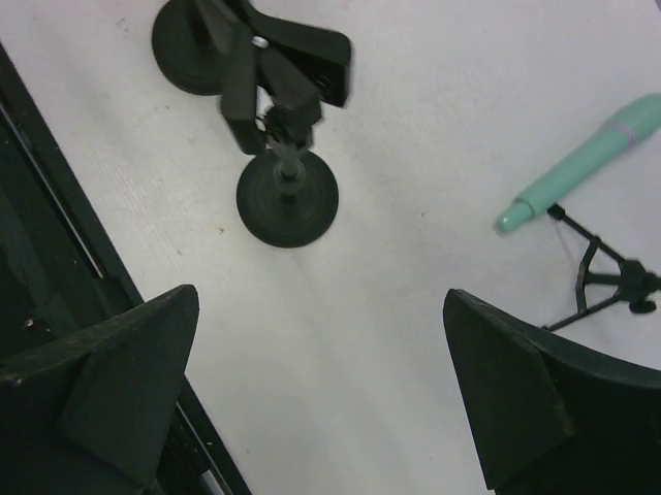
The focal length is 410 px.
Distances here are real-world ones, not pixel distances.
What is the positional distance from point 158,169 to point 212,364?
21.6 centimetres

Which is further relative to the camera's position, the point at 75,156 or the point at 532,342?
the point at 75,156

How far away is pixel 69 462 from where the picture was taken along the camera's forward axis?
0.076 metres

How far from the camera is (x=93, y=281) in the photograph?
0.425 meters

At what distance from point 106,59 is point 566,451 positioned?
509 millimetres

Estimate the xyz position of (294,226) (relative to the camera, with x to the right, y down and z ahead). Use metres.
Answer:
(-0.036, -0.021, 0.434)

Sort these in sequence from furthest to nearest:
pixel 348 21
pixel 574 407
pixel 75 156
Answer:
1. pixel 348 21
2. pixel 75 156
3. pixel 574 407

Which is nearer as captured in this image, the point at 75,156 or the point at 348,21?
the point at 75,156

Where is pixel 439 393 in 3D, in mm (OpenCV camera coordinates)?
(125, 167, 458)

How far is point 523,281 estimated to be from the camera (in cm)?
46.9

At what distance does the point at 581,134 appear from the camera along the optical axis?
47.9cm

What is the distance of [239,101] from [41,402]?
0.102m

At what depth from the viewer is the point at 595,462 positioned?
6.8cm

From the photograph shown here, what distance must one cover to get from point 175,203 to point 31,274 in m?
0.163

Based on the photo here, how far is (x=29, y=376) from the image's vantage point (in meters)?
0.066

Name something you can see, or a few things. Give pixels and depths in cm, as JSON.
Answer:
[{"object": "teal microphone", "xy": [589, 159], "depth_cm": 44.6}]

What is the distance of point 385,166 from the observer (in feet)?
1.495

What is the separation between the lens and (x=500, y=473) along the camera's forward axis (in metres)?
0.102
